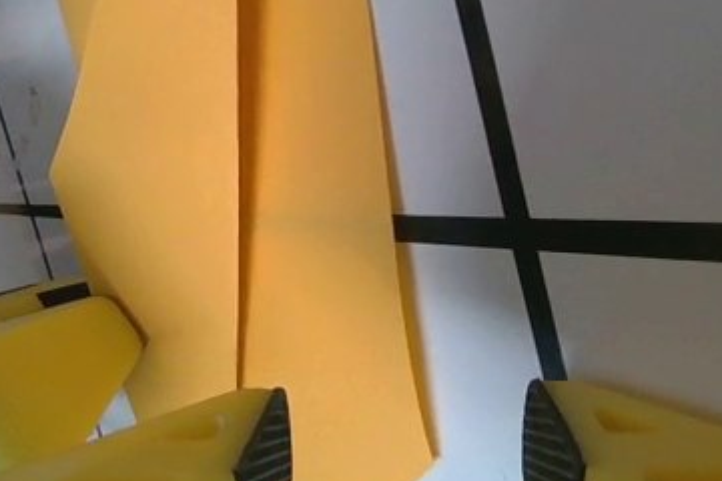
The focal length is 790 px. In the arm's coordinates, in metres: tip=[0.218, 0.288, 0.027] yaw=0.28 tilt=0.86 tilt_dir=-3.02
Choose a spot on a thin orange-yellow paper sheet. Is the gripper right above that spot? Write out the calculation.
Thin orange-yellow paper sheet: at (321, 315)
Spot straight below the gripper: (496, 370)
Error right in the picture ≈ -0.034 m
Error up in the picture ≈ -0.007 m, after correcting for the viewing angle (in raw pixels, the point is above the landing spot)
Picture right, in the arm's axes = (cos(yaw), sin(yaw)) = (cos(0.28), sin(0.28)) = (0.961, 0.276)
Picture up, in the arm's axes = (-sin(yaw), cos(yaw)) = (-0.276, 0.961)
Move = error right × picture right + error up × picture up = -0.034 × (0.961, 0.276) + (-0.007) × (-0.276, 0.961) = (-0.031, -0.016) m
Target = tip + move = (0.218, 0.288) + (-0.031, -0.016) = (0.187, 0.272) m
Distance to move = √((-0.031)² + (-0.016)²) = 0.035 m
Lined up (within 0.02 m)? 0.035 ≥ 0.02, so no
